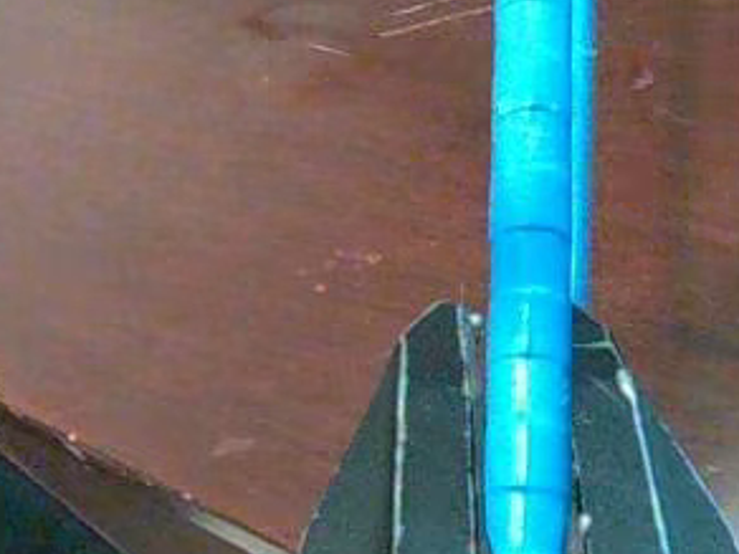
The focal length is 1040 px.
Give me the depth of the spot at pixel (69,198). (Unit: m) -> About 0.290m from the camera.
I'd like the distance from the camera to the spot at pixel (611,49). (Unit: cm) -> Roughly 25.6cm from the viewpoint.
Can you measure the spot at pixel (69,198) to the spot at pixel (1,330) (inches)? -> 1.7in or so.
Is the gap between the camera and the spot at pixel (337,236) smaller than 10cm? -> No
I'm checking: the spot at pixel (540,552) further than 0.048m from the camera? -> Yes
